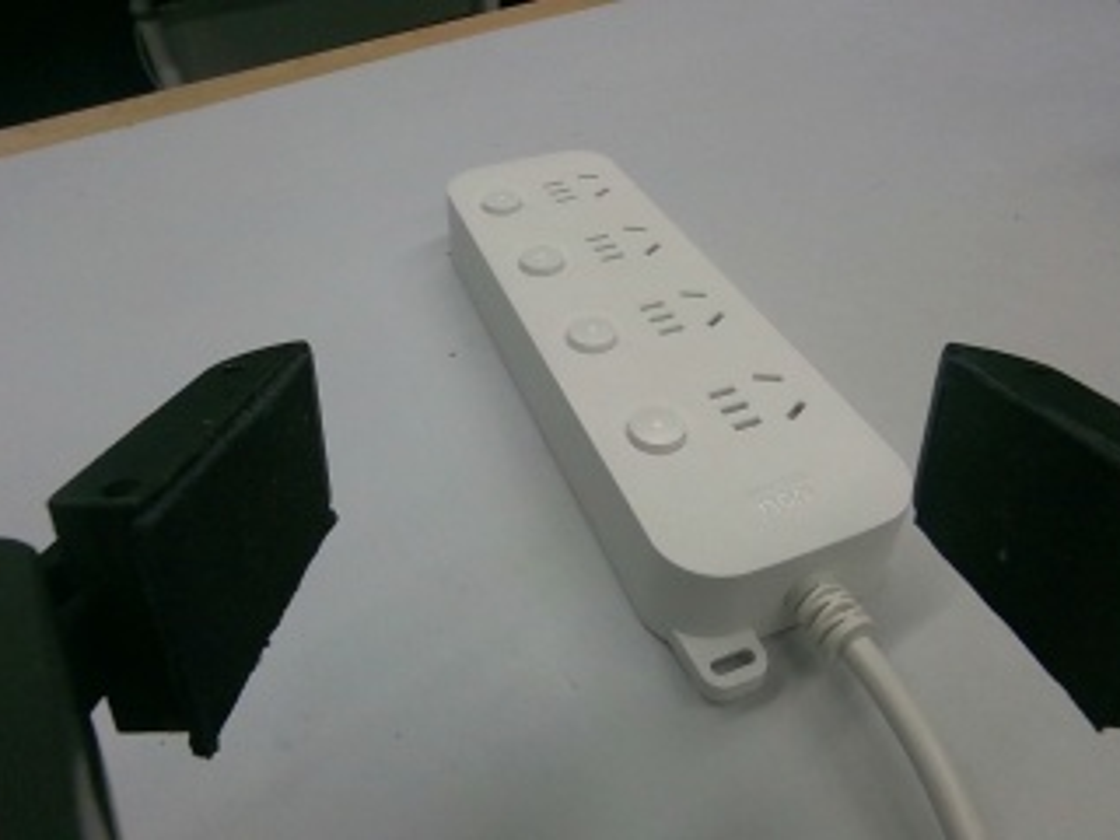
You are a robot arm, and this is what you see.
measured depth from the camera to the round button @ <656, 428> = 0.191 meters
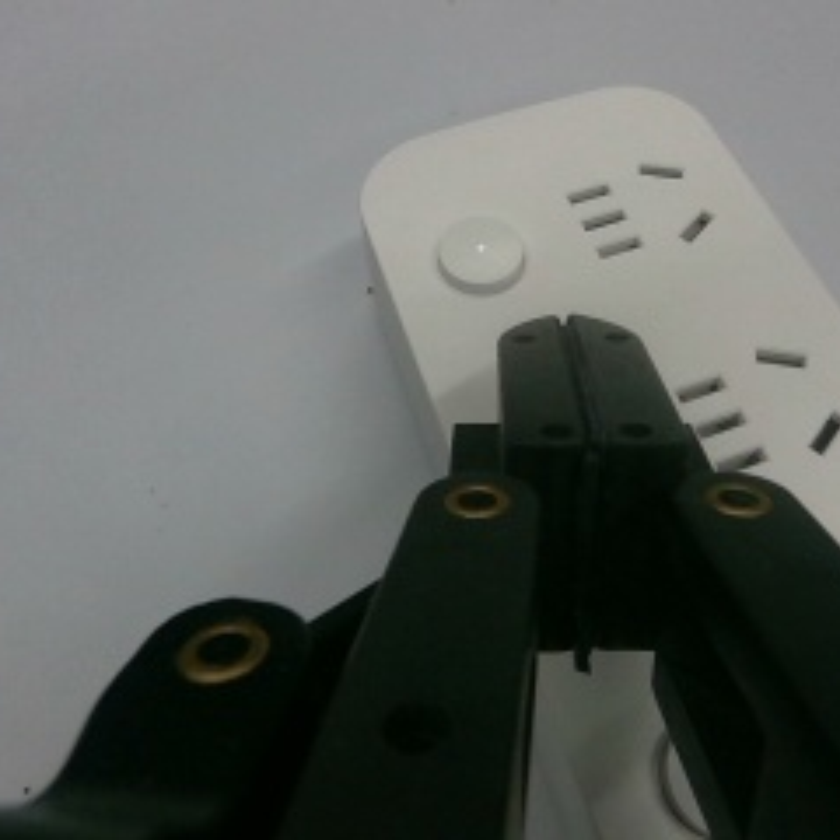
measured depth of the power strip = 0.136 meters
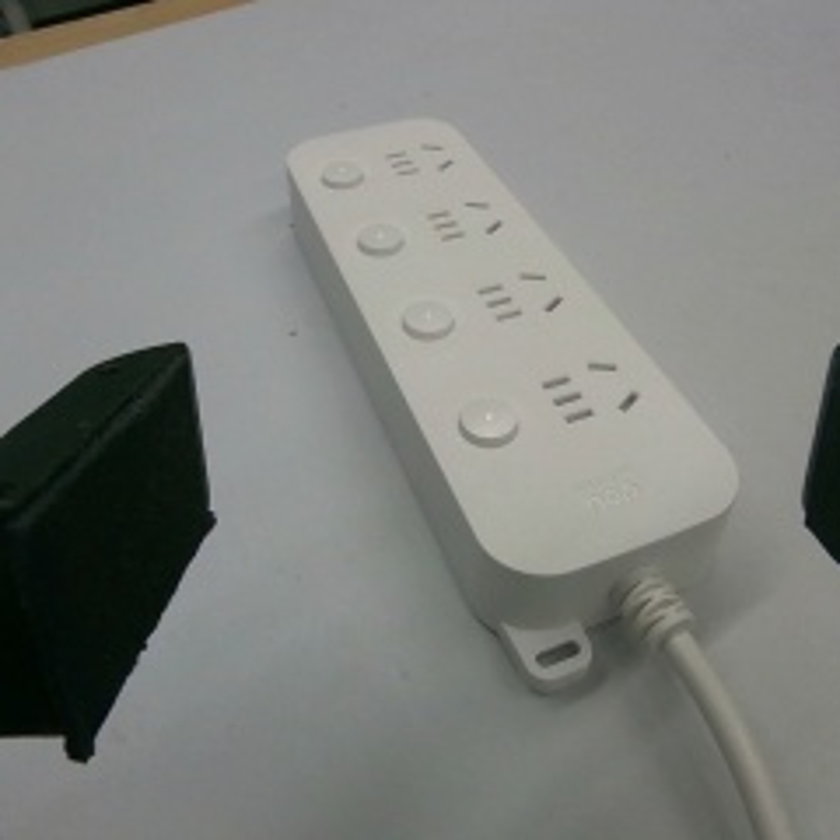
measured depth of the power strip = 0.183 meters
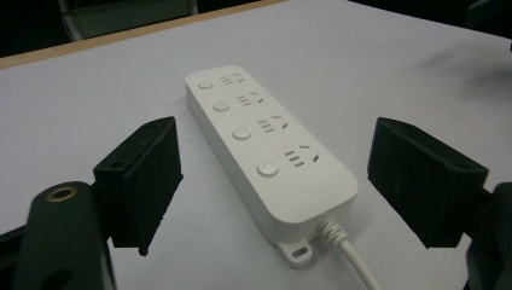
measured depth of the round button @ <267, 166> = 0.185 meters
